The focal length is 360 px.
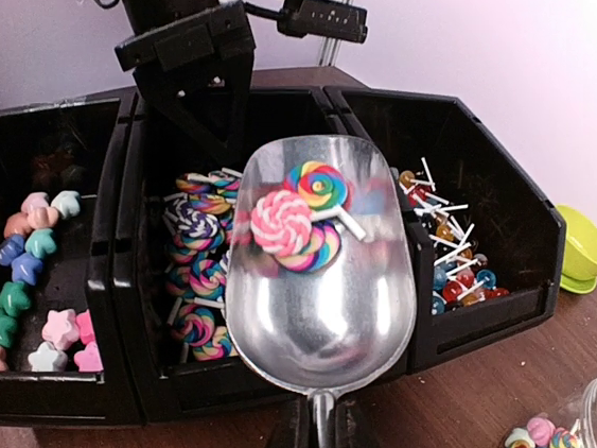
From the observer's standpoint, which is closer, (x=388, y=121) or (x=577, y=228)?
(x=388, y=121)

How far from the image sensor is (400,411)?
8.71 inches

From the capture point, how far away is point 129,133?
0.577 feet

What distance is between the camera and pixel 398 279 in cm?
10.5

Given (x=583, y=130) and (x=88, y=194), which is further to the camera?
(x=583, y=130)

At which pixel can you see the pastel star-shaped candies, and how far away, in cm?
(24, 268), 17.5 cm

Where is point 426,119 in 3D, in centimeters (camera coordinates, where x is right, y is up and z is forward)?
(10.1, 8.3, 26.4)

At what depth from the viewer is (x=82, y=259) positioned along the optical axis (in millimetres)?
203

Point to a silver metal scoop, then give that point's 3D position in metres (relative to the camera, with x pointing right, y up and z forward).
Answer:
(320, 283), at (0.007, -0.019, 0.114)

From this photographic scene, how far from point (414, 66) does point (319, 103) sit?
474 millimetres

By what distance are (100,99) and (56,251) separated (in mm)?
102

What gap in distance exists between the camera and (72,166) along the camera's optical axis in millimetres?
218

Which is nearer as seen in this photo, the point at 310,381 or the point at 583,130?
the point at 310,381

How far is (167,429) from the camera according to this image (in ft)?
0.601

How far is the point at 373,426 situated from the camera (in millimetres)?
211

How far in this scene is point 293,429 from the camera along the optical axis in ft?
0.240

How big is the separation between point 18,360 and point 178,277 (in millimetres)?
112

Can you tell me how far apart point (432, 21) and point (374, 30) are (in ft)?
0.442

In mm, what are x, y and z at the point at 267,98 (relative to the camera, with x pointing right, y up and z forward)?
(-20, 80, 221)
